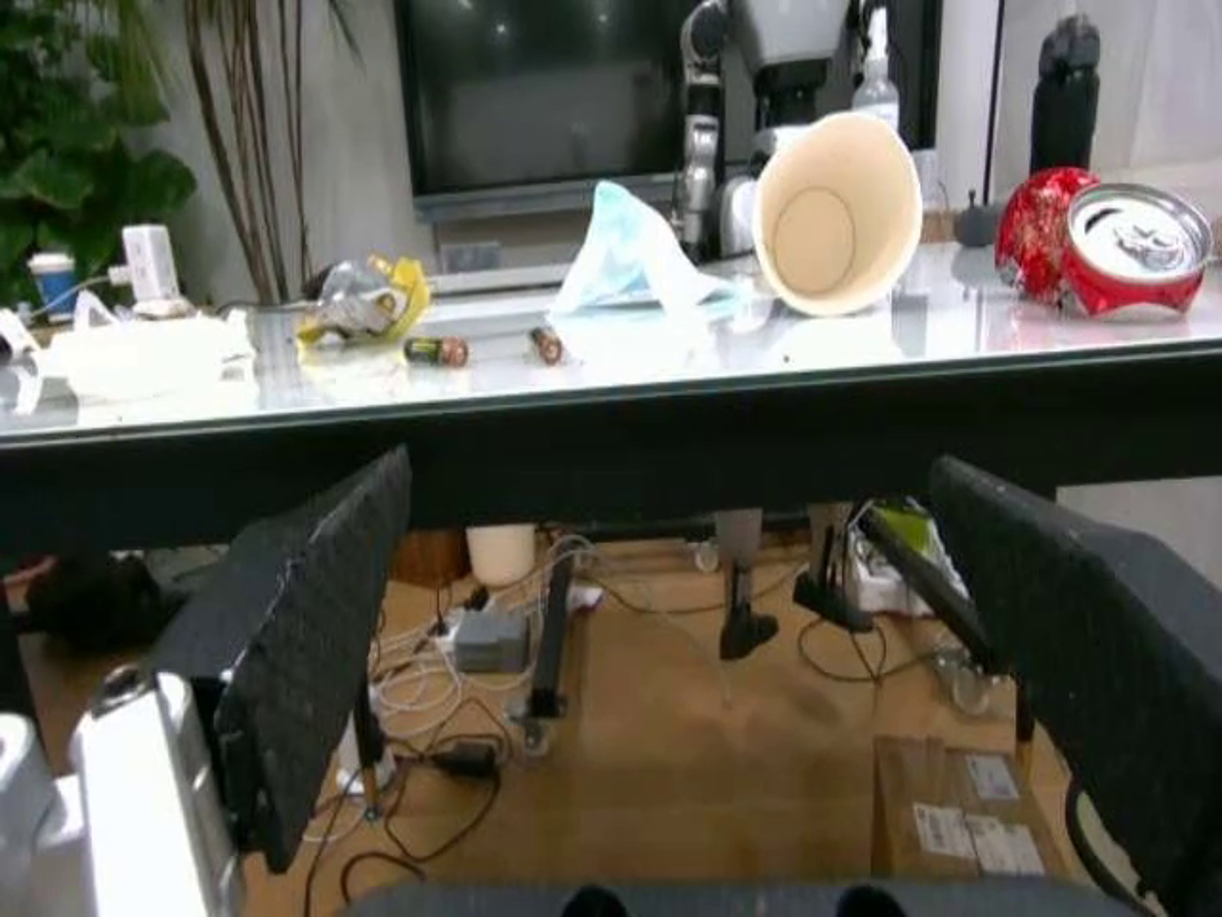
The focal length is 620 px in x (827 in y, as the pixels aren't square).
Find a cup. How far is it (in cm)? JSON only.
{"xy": [825, 186], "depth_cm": 36.8}
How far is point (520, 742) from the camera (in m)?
1.385
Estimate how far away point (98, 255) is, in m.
2.120
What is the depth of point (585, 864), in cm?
109.8
